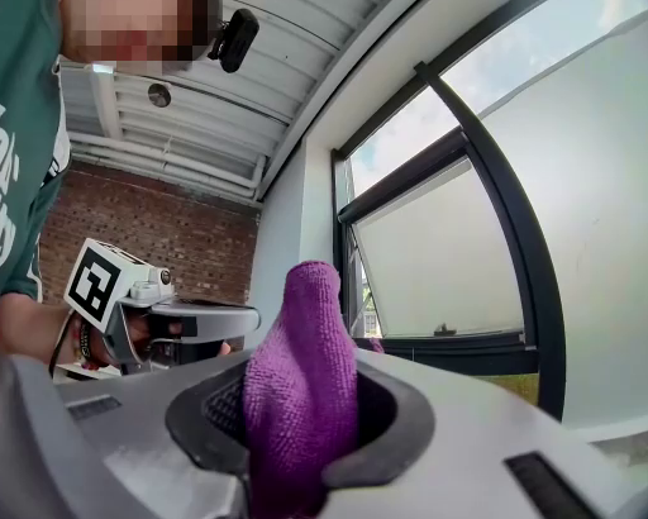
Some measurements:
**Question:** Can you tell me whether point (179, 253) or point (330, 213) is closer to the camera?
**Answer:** point (330, 213)

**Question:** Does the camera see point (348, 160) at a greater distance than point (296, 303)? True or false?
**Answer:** true

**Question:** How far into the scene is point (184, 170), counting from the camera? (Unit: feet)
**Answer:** around 4.8 feet

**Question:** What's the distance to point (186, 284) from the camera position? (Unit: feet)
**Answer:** around 5.0 feet

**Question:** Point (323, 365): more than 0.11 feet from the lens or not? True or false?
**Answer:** true

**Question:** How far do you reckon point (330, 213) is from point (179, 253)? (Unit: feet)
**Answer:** around 4.9 feet

